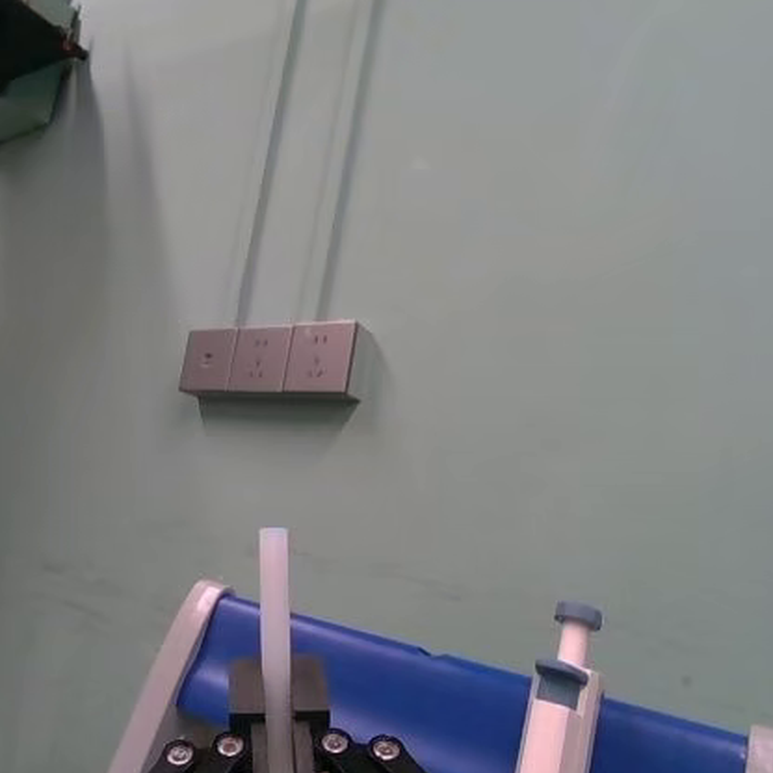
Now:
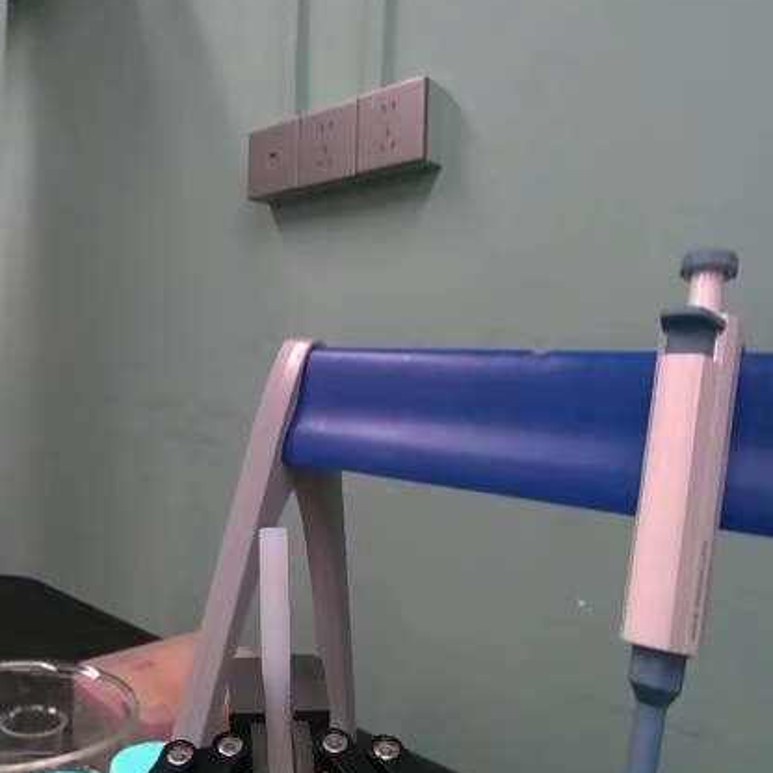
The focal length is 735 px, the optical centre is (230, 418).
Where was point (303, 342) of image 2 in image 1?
[215, 587]
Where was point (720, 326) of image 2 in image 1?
[583, 681]
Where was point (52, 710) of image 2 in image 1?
out of view
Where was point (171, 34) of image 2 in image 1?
[134, 223]
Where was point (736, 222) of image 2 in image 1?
[605, 510]
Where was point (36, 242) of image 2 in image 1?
out of view
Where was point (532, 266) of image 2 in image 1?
[430, 511]
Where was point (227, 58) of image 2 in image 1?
[181, 258]
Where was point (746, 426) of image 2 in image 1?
[601, 772]
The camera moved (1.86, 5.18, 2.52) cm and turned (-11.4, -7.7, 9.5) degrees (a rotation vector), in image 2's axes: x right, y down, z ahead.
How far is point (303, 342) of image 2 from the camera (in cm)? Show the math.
In image 1: (215, 587)
Lens distortion: small
With the camera's turn undone = (215, 587) rotated by (11.4, 7.7, -9.5) degrees = (329, 431)
Shift in y = 431 - 342 = 89 px
Pixels from centre = 431 - 418 = 13 px
Depth = (focal length * move down - pixels from centre * move ahead) / shift = (735 * 5.18 - 13 * 2.52) / 89 = (3807.3 - 32.76) / 89 = 3774.54 / 89 = 42.4 cm
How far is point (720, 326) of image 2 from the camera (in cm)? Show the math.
In image 1: (583, 681)
Lens distortion: small
With the camera's turn undone = (583, 681) rotated by (11.4, 7.7, -9.5) degrees = (724, 469)
Shift in y = 469 - 326 = 143 px
Pixels from centre = 469 - 418 = 51 px
Depth = (focal length * move down - pixels from centre * move ahead) / shift = (735 * 5.18 - 51 * 2.52) / 143 = (3807.3 - 128.52) / 143 = 3678.78 / 143 = 25.7 cm
